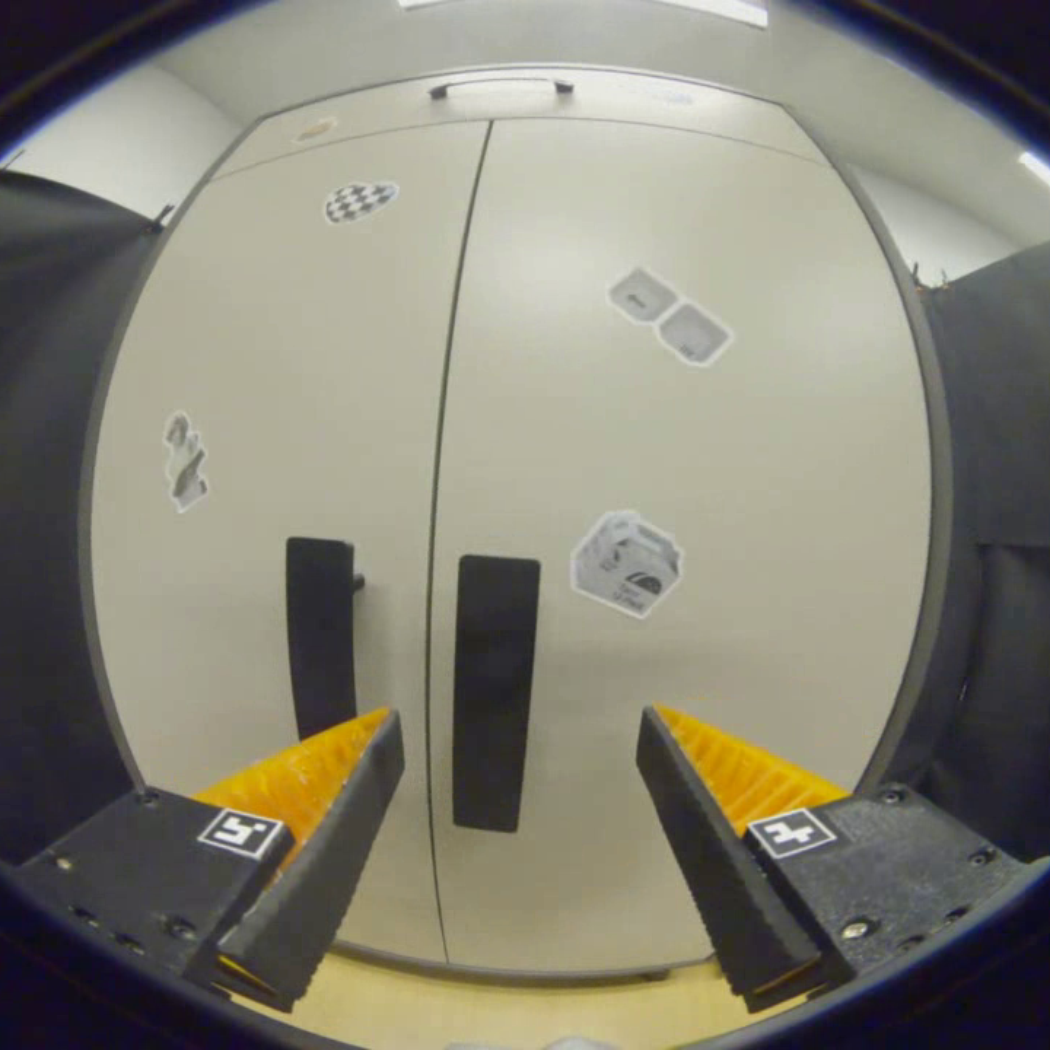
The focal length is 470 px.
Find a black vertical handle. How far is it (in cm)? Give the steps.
Pixel: (495, 624)
Edges: (454, 691), (530, 696)
Apparent span = sqrt((530 - 454)^2 + (696 - 691)^2) = 76 px
Physical span ≈ 3.0 cm
Depth = focal length * physical span / apparent span = 470 * 3.0 / 76 = 18.6 cm
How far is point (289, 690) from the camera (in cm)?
21.6
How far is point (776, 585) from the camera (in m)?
0.189
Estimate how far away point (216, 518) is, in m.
0.214
